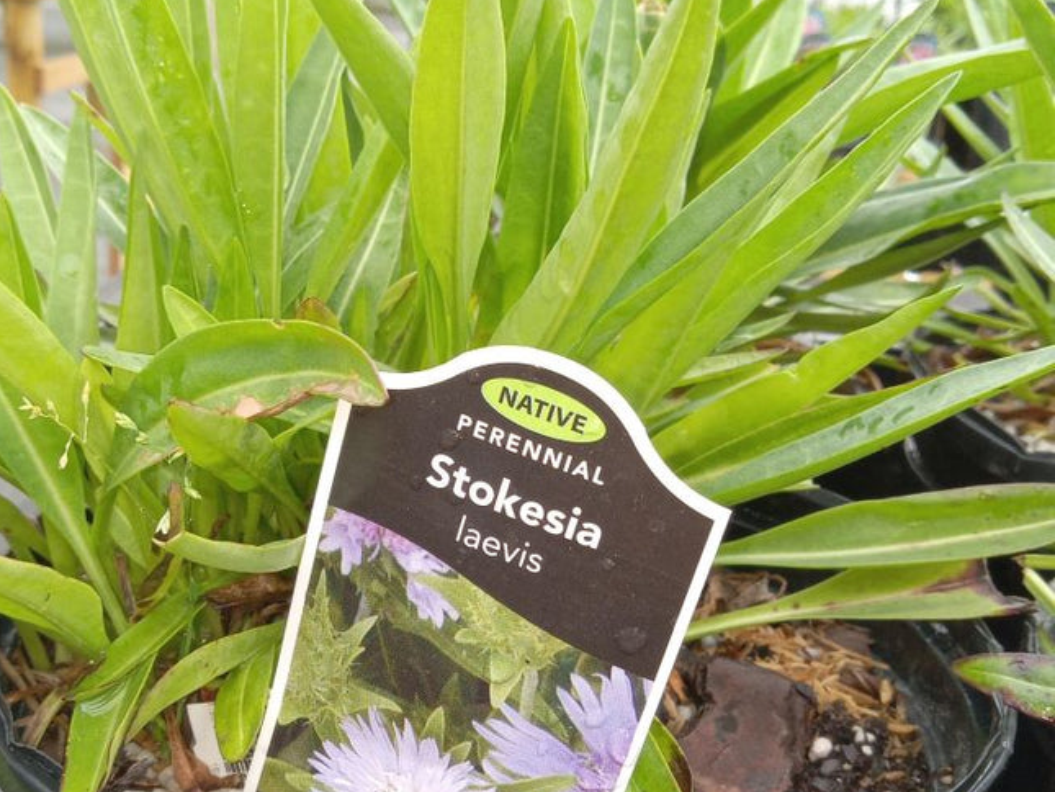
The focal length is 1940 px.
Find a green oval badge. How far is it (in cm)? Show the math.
Pixel: (543, 409)
Endpoints: (483, 387), (604, 434)
Size in the image = √((604 - 483)² + (434 - 387)²) = 130 px
Physical size ≈ 3.1 cm
Depth = focal length · physical size / size in the image = 1940 · 3.1 / 130 = 46.3 cm
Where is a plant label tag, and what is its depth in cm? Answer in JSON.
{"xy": [481, 632], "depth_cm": 48.7}
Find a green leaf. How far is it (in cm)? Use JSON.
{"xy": [457, 130], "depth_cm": 47.4}
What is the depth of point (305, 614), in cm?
49.7
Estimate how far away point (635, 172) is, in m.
0.458
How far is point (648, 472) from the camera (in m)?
0.465
